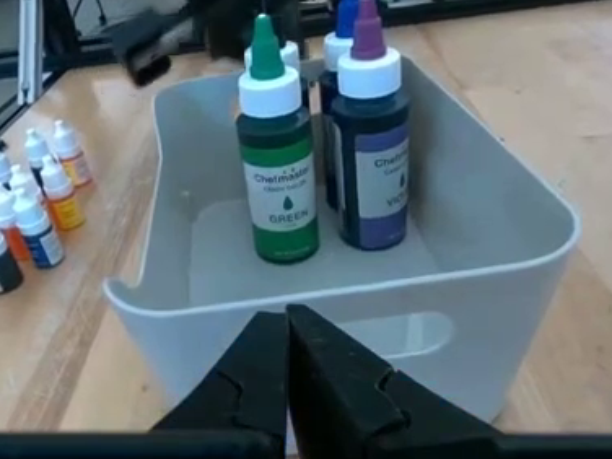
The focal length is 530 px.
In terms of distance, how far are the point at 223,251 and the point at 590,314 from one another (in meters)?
0.17

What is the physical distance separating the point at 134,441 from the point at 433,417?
0.134 ft

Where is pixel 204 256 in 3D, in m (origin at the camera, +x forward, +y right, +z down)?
(0.286, -0.056, 0.015)

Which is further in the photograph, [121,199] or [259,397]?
[121,199]

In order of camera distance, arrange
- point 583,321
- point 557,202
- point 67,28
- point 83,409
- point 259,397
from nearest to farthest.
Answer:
1. point 259,397
2. point 557,202
3. point 83,409
4. point 583,321
5. point 67,28

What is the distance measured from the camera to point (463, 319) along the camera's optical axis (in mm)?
157

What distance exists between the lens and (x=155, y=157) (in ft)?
1.31

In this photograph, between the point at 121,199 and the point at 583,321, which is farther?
the point at 121,199

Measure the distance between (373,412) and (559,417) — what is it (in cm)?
16.3

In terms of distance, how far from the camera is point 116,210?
0.34 m

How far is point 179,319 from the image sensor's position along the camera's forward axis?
14.2 cm

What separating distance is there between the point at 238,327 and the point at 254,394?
0.08 meters

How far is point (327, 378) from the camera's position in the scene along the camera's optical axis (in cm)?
7.5

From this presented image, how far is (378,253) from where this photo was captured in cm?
27.8

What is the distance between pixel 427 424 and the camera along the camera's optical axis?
6.3 cm

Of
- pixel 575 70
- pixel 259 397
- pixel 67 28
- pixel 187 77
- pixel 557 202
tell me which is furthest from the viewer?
pixel 67 28

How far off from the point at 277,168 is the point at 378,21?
7.5cm

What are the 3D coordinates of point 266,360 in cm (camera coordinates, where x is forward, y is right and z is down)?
(7.9, -0.6, 1.9)

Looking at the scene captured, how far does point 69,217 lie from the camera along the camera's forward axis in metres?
0.32

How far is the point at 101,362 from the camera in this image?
23.2 cm

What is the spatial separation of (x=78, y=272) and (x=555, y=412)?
0.24m

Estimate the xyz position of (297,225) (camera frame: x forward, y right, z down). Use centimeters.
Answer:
(26.4, -0.5, -0.2)

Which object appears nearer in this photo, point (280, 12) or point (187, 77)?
point (280, 12)
